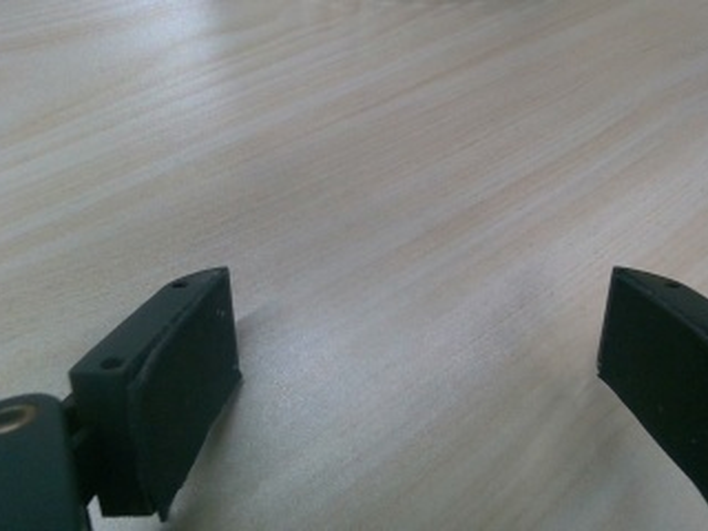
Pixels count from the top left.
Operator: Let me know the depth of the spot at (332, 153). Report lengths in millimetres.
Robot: 135 mm
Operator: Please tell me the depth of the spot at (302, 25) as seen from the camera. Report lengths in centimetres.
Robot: 16.2 cm
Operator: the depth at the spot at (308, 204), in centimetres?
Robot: 12.6 cm
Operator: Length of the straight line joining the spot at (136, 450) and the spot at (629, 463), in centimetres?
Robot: 9.7 cm
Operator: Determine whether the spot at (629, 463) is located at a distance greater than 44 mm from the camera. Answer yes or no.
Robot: yes
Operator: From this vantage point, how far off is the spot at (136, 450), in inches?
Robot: 2.4 in
